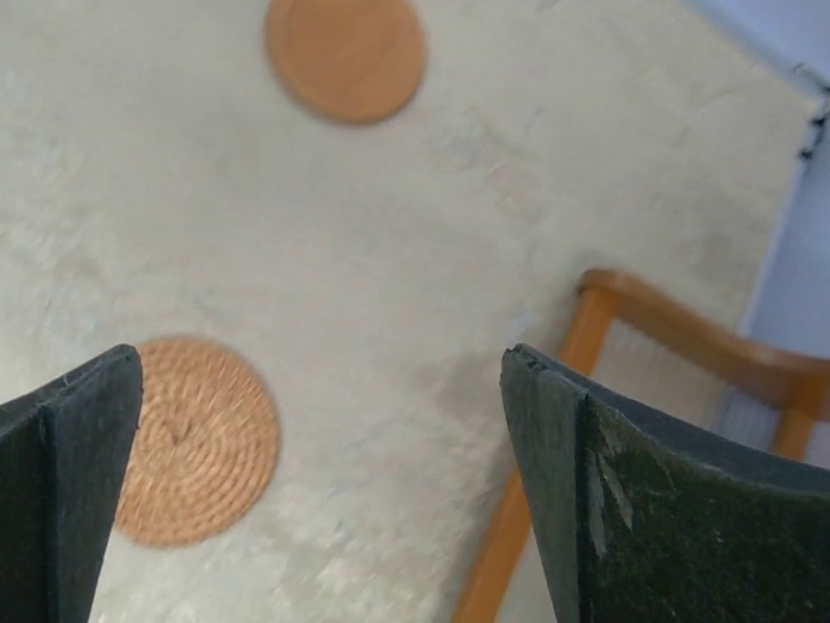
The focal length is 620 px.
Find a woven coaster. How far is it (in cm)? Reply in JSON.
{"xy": [205, 442], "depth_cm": 30.1}
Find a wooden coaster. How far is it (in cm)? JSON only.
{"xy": [343, 23], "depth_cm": 33.3}
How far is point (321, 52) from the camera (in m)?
0.328
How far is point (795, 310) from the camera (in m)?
0.427
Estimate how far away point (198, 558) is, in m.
0.301
